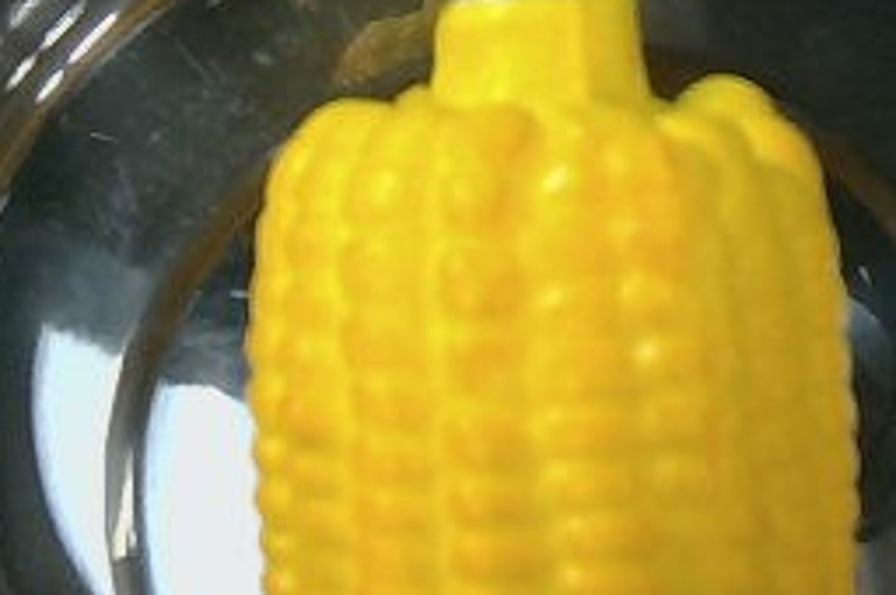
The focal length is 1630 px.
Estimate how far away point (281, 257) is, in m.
0.147
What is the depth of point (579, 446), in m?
0.133
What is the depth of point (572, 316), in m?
0.133
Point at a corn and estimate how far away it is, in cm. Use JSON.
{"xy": [547, 337], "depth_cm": 13.3}
